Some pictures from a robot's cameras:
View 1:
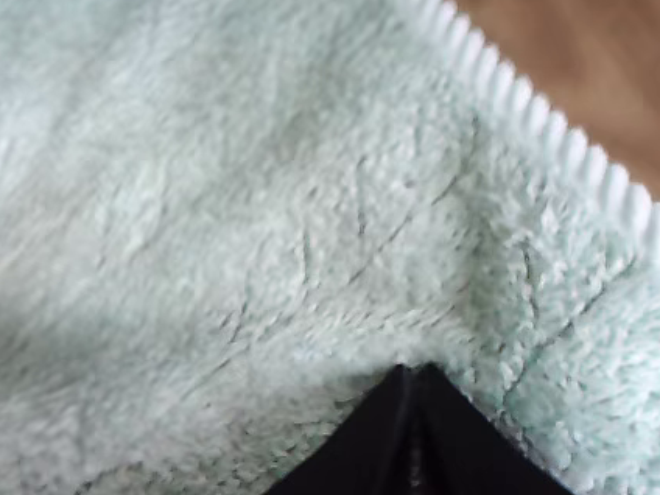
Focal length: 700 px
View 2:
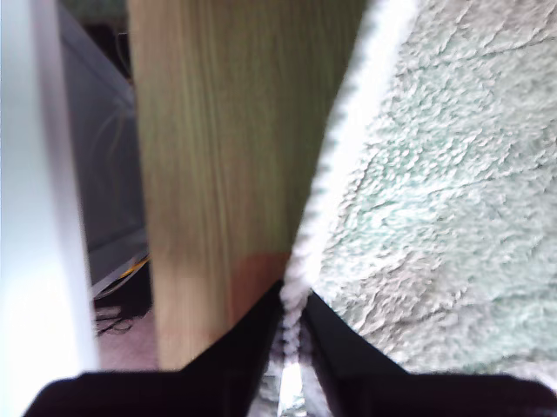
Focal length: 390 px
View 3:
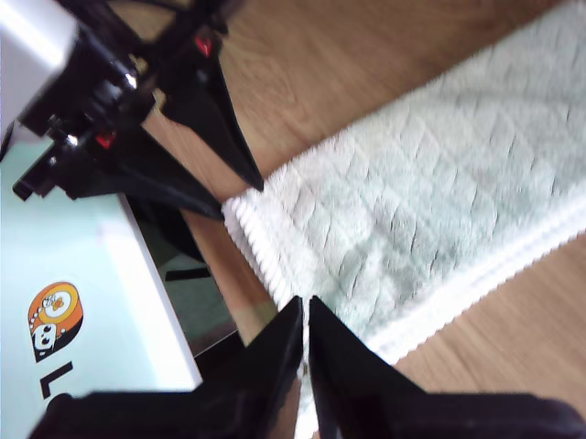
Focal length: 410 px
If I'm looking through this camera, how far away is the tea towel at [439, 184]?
about 249 millimeters
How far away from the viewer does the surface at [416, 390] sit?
about 78 millimeters
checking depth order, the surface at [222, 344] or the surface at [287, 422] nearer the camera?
the surface at [287, 422]
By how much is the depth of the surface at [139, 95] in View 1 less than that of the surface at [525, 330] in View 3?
27 millimeters
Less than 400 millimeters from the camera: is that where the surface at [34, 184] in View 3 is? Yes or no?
yes
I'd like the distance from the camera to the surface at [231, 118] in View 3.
about 238 millimeters
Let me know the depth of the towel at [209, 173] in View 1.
about 159 millimeters
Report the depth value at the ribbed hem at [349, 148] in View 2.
about 134 millimeters
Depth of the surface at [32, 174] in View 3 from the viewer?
about 226 millimeters
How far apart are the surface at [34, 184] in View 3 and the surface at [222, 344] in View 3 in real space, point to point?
about 136 millimeters
